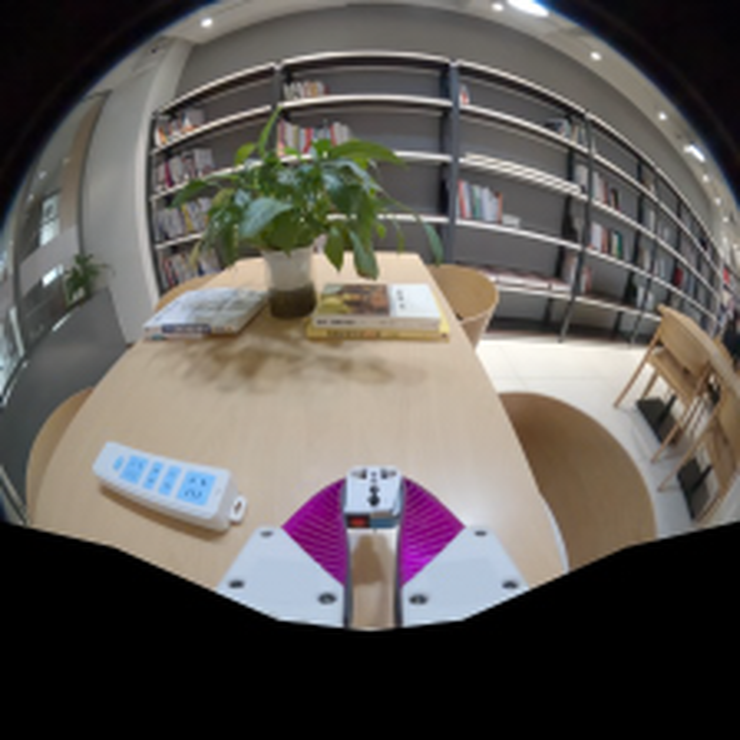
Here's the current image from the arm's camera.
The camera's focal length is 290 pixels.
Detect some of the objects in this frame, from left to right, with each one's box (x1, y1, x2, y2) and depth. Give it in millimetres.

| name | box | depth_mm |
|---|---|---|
| white power strip | [92, 443, 248, 532] | 195 |
| book | [142, 287, 268, 340] | 508 |
| green potted plant | [172, 106, 443, 317] | 325 |
| glass vase | [261, 244, 317, 320] | 501 |
| book | [311, 284, 439, 330] | 480 |
| wooden chair | [429, 264, 499, 347] | 853 |

